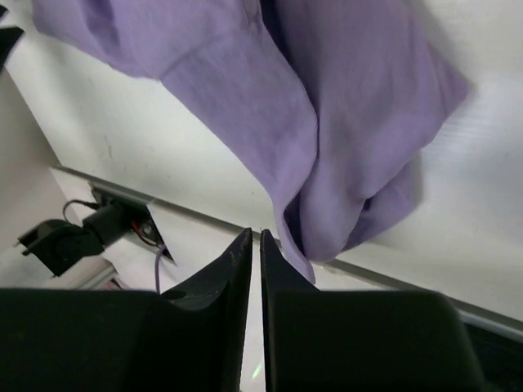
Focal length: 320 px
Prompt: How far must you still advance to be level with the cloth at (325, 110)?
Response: 2.4 inches

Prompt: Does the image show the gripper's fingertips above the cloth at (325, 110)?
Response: no

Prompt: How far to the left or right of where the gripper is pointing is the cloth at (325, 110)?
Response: 1.4 inches right

